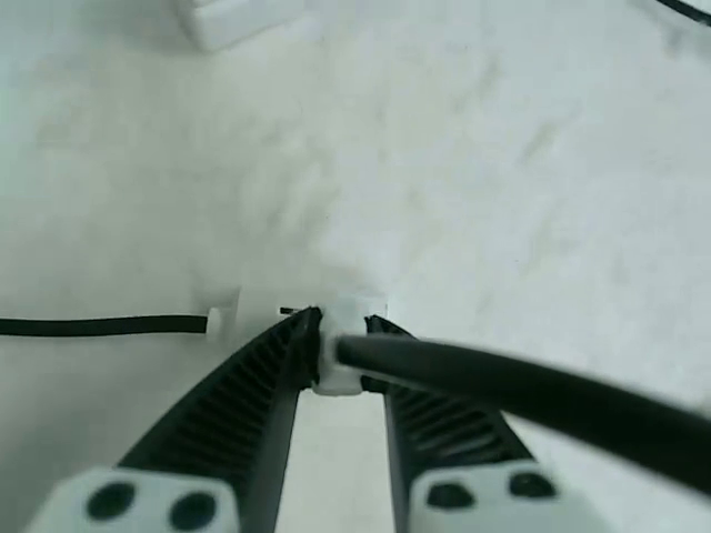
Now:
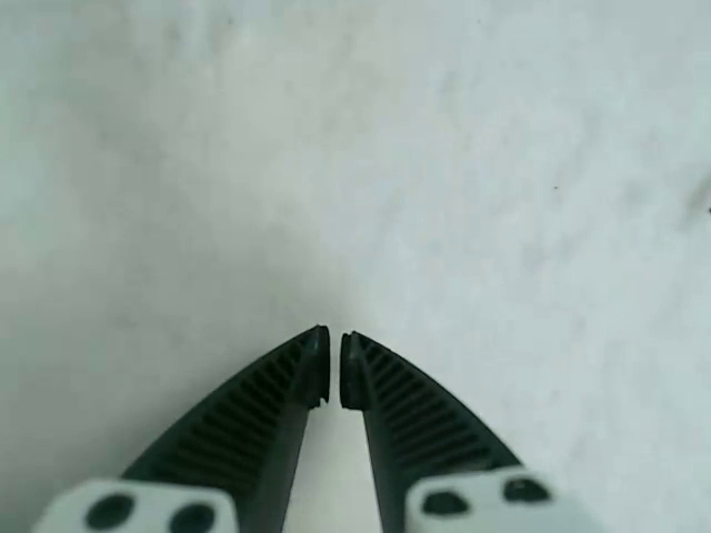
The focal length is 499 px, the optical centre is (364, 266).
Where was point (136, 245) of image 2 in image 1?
hidden
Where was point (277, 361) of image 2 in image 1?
on the gripper
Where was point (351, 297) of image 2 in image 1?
[366, 486]
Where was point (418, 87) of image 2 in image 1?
[452, 318]
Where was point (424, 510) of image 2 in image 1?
on the gripper
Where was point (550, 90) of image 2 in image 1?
[554, 342]
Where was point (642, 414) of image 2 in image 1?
out of view
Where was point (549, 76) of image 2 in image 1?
[554, 330]
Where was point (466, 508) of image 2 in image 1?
on the gripper
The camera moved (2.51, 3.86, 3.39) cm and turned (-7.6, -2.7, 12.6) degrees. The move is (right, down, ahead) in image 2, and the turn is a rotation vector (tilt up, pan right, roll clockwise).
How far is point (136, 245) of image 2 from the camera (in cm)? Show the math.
Same point in image 1: hidden, so can't triangulate
Depth by eye ≈ 13.4 cm
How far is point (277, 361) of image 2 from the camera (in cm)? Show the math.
Same point in image 1: it moves with the camera, so can't triangulate
Depth by eye ≈ 11.4 cm
